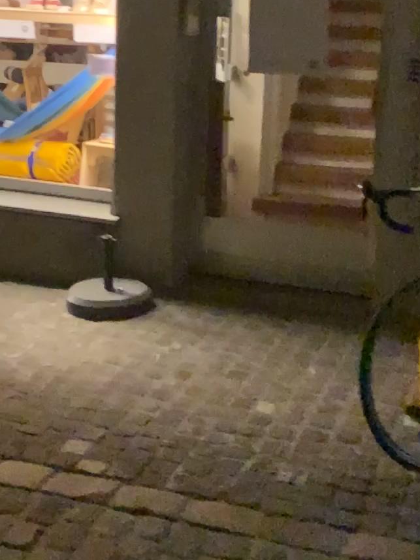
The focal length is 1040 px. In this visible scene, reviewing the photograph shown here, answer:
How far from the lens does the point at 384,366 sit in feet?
14.4

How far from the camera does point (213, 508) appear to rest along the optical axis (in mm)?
3392

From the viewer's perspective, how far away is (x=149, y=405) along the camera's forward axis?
4.10m

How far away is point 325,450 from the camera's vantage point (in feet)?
12.4

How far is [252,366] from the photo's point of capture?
446 cm

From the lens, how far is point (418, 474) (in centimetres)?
360

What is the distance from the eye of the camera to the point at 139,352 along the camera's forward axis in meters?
4.61
